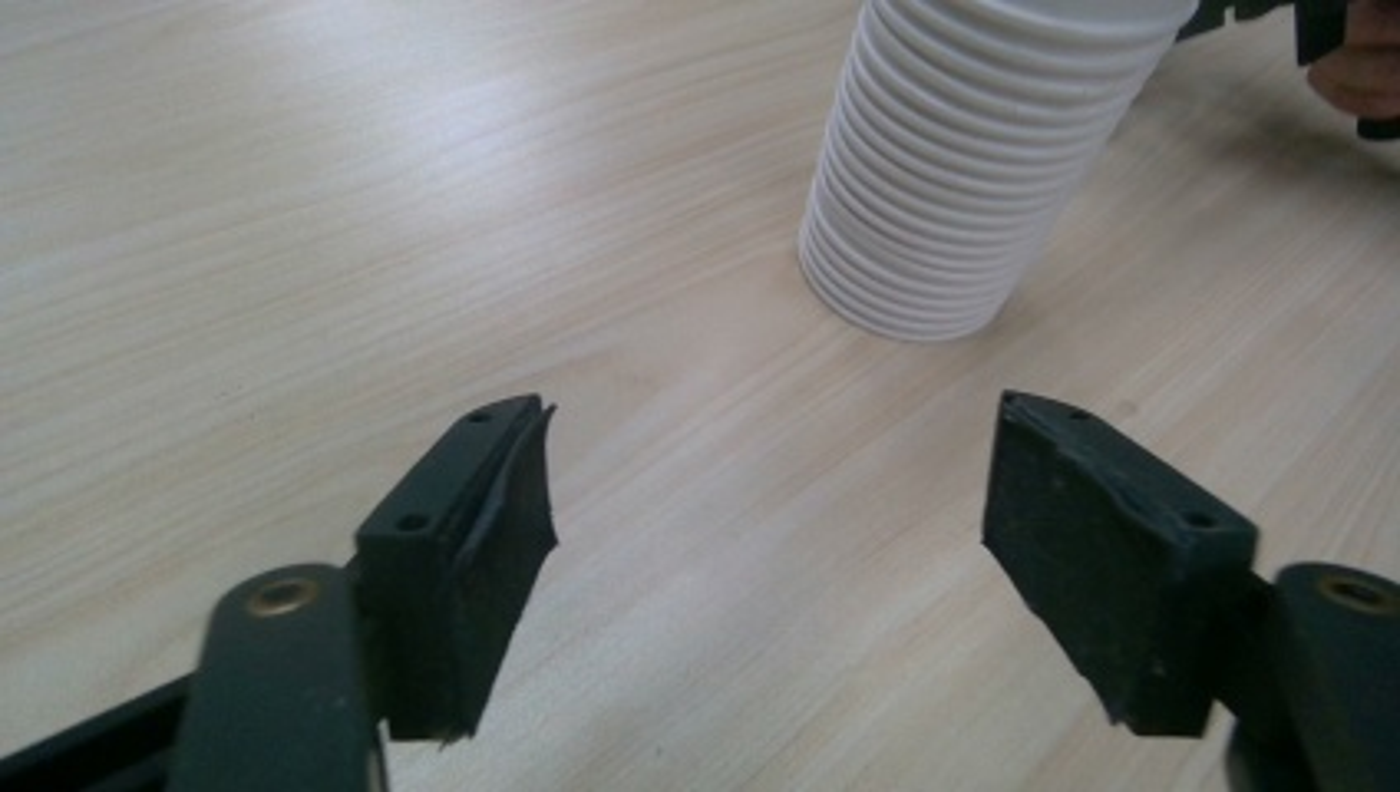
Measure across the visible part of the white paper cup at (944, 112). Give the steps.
True size ~ 6.9 cm
Edges: (850, 53), (1071, 192)
Apparent size = sqrt((1071 - 850)**2 + (192 - 53)**2) = 261 px
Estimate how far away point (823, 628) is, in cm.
17.3
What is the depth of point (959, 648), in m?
0.17
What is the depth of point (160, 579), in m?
0.16
